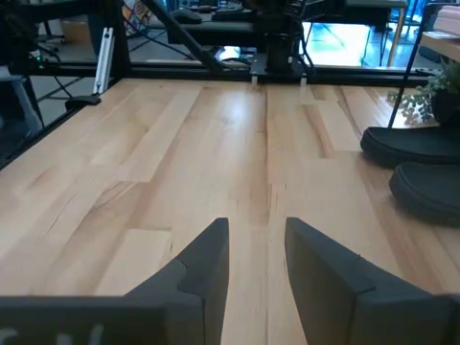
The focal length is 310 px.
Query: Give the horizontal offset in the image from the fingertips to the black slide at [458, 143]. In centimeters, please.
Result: 27.5 right
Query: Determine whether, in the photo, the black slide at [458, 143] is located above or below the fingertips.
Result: above
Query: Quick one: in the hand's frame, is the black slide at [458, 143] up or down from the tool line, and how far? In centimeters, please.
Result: 4.5 down
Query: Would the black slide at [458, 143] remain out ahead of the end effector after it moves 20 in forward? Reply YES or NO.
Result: NO
